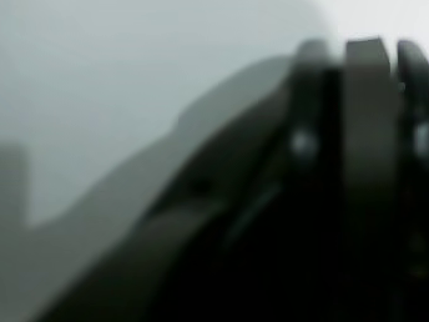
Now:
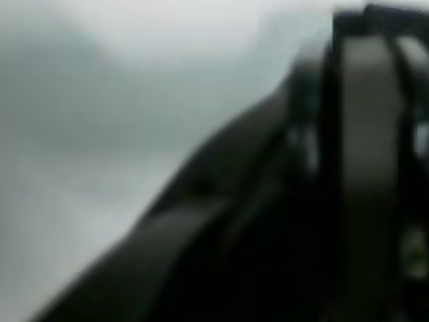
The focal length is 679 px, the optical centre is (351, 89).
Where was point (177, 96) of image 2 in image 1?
out of view
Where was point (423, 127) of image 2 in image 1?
on the gripper
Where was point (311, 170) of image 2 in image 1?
on the gripper
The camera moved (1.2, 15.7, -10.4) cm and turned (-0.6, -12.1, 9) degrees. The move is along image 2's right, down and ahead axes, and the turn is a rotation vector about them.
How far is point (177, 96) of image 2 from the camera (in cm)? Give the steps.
Same point in image 1: out of view, so can't triangulate
Estimated depth ~ 22.0 cm
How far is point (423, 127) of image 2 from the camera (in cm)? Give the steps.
Same point in image 1: it moves with the camera, so can't triangulate
Estimated depth ~ 9.8 cm
